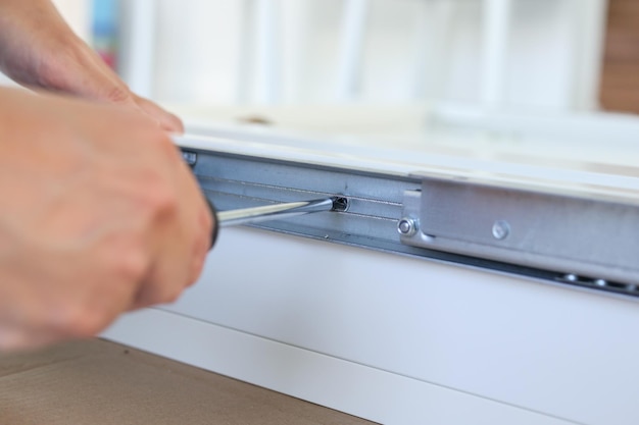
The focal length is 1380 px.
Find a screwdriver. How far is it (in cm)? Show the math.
Position in the image: (274, 212)
Endpoints: (215, 220), (347, 201)
Size in pixels = sqrt((347 - 215)**2 + (220 - 201)**2) = 133 px
Real size ~ 6.2 cm
Distance = focal length * real size / size in pixels = 1380 * 6.2 / 133 = 64.3 cm
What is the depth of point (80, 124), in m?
0.490
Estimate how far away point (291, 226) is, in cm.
74.4
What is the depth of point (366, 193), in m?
0.711
